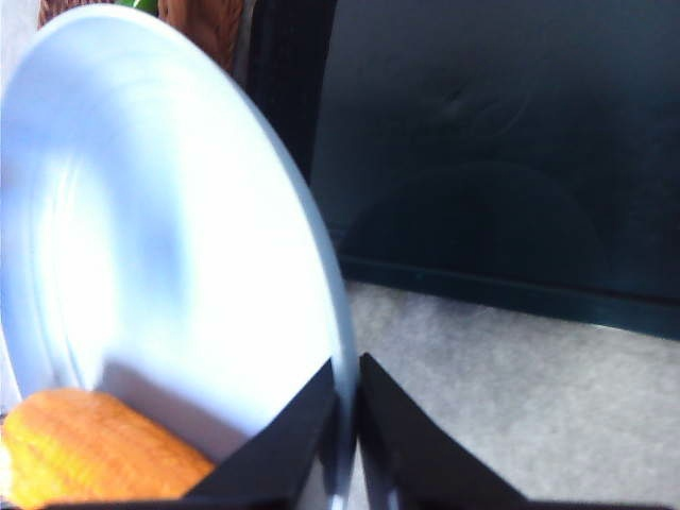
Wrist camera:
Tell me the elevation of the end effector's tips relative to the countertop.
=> Roughly 3.4 in
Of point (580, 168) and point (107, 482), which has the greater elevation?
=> Point (107, 482)
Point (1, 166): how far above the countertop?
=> Roughly 4.9 in
